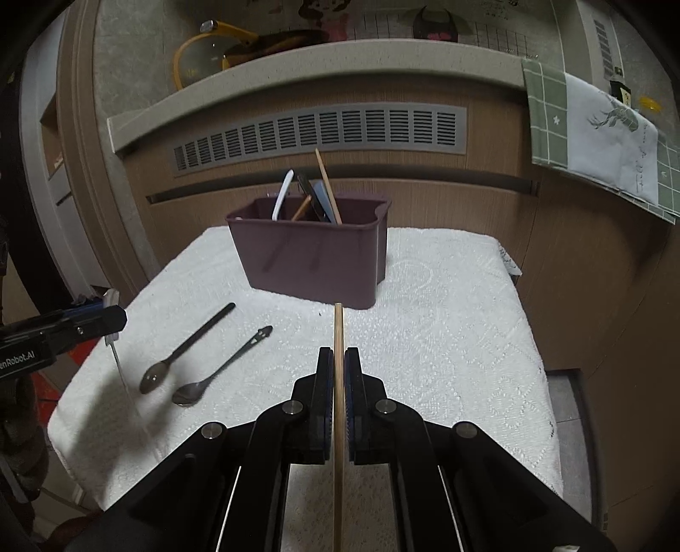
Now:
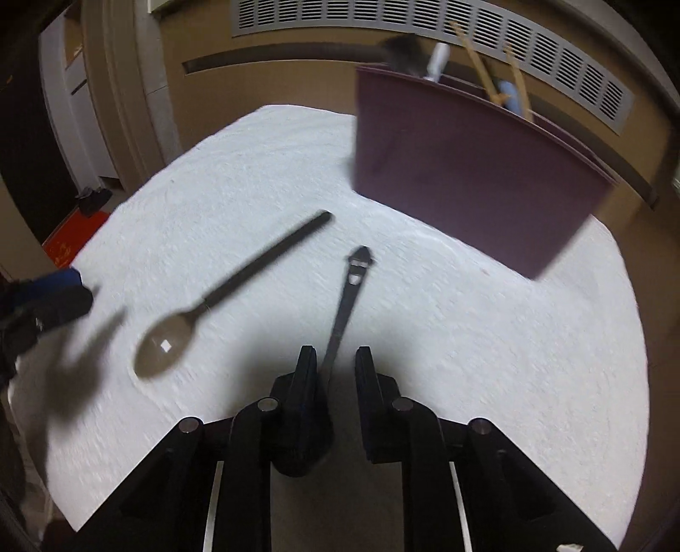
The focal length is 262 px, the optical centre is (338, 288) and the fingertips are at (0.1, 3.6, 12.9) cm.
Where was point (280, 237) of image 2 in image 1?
[208, 320]
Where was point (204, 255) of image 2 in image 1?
[172, 335]
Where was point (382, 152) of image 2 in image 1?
[267, 259]
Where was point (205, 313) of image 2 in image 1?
[174, 360]
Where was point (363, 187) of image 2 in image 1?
[252, 283]
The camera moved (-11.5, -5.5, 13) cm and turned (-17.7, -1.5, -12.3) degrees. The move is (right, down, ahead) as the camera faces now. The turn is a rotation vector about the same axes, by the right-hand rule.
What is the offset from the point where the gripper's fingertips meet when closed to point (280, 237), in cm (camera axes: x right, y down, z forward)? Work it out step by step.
Match in image 1: (208, 320)
Lens distortion: too large to triangulate
Depth by eye ≈ 18.0 cm
Right of the camera ≈ -4.1 cm
Down from the camera ≈ -3.6 cm
Offset = (right, down, depth) - fingertips = (-4.1, -3.6, 18.0) - (0.1, 3.6, 12.9) = (-4.2, -7.2, 5.1) cm
Between the fingers? no
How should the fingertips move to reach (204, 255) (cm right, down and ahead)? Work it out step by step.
Match in image 1: (172, 335)
Lens distortion: too large to triangulate
Depth by eye ≈ 16.9 cm
Right of the camera ≈ -9.6 cm
Down from the camera ≈ -2.3 cm
Offset = (right, down, depth) - fingertips = (-9.6, -2.3, 16.9) - (0.1, 3.6, 12.9) = (-9.7, -5.9, 4.0) cm
Between the fingers? no
